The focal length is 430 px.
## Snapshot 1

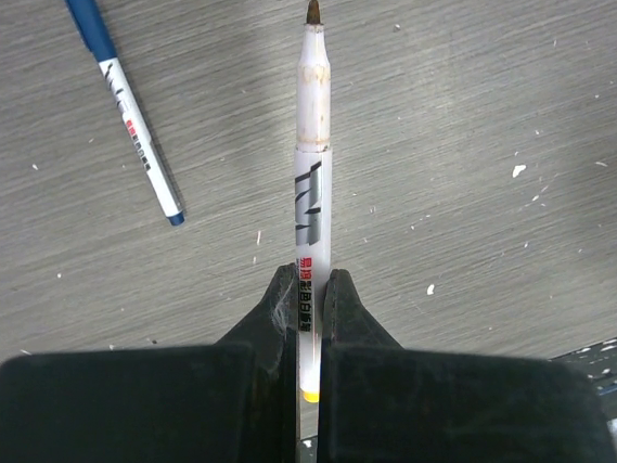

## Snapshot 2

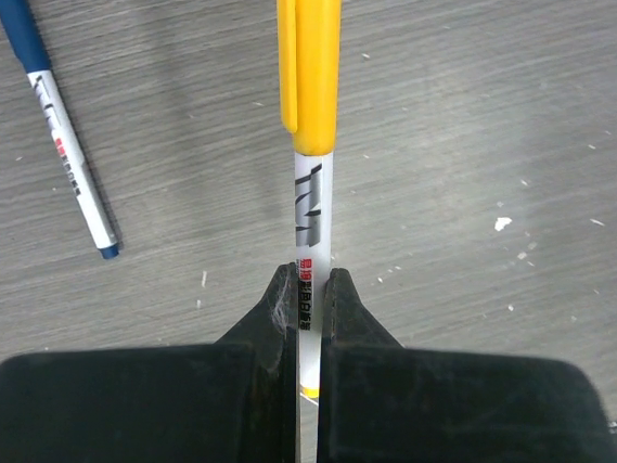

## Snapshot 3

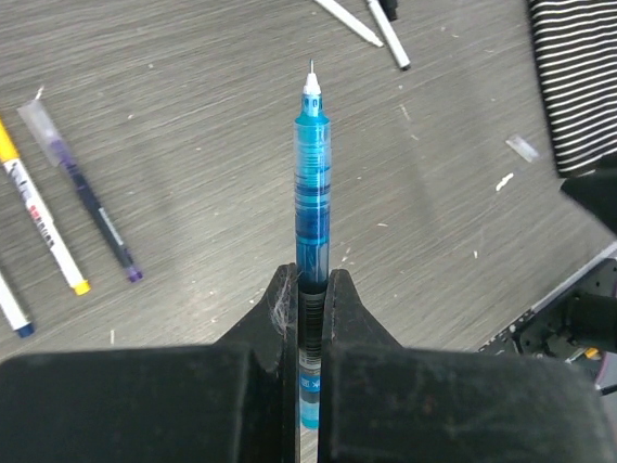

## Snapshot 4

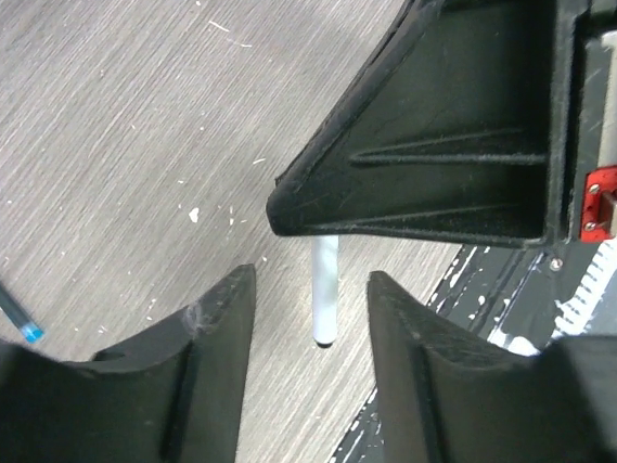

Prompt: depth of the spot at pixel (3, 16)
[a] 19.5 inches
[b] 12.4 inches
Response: b

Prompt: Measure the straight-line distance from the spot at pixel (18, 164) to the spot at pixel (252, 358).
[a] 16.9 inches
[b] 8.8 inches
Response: b

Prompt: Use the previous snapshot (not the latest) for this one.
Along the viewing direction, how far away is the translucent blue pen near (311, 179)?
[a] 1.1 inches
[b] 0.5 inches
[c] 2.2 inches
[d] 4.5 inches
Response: d

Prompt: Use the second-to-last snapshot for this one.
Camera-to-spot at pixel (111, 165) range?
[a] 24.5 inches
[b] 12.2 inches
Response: b

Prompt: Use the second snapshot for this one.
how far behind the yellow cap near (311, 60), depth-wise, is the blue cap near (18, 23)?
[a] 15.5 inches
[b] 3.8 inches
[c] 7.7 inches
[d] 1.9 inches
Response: b

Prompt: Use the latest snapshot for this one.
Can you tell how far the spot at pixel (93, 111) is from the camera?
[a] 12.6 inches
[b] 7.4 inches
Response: a

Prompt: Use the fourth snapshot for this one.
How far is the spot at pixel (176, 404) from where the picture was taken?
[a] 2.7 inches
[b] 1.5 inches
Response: a

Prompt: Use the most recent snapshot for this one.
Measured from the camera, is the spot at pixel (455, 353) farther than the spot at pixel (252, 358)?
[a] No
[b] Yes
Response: a

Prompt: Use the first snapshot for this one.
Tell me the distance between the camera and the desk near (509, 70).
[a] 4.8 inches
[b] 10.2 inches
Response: b

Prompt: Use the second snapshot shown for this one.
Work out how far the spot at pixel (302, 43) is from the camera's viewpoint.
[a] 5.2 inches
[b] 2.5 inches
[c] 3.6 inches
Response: c

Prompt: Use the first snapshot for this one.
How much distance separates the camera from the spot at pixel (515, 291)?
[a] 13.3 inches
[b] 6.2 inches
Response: a

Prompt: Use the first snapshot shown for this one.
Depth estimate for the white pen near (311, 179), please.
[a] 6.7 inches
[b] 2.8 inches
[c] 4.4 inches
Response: c

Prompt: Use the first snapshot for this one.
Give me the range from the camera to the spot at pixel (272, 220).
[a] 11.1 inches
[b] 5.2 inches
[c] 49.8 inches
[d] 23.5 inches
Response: a

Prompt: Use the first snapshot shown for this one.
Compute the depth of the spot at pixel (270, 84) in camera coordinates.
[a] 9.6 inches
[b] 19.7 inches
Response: a

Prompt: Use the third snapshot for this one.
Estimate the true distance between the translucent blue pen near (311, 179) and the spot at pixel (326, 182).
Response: 0.2 inches

